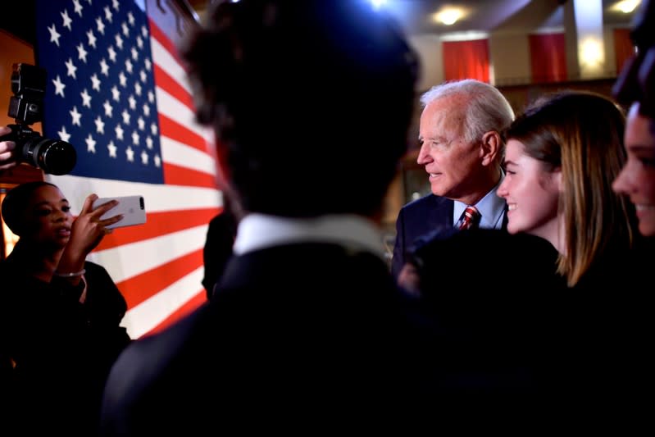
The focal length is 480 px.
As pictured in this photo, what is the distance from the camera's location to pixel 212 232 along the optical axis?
2.87m

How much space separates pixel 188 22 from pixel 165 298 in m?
2.49

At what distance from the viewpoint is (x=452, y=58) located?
10.8m

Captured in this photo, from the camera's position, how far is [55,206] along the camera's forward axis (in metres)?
1.65

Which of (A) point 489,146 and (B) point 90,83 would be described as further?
(B) point 90,83

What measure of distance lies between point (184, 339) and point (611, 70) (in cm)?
1227

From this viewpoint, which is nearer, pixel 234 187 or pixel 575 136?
pixel 234 187

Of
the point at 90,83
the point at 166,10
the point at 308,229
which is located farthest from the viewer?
the point at 166,10

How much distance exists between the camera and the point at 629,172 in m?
0.82

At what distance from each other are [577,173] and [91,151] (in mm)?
2019

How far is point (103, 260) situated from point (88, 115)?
686mm

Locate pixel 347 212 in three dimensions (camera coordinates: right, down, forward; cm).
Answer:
(2, -1, 50)

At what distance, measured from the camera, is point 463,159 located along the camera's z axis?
1.88m

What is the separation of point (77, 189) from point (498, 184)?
1.77 m

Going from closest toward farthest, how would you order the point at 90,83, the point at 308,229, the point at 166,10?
the point at 308,229, the point at 90,83, the point at 166,10

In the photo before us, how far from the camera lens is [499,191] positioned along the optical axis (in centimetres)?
145

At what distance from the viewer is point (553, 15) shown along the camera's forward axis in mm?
10008

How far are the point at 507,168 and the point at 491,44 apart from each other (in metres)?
10.6

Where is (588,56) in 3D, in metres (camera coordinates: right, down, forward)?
(4.95, -3.08, 9.20)

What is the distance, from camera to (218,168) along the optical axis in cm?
54

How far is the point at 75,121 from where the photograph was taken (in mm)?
2127

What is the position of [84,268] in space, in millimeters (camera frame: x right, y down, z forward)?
(-926, 191, 1850)

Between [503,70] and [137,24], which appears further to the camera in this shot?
[503,70]
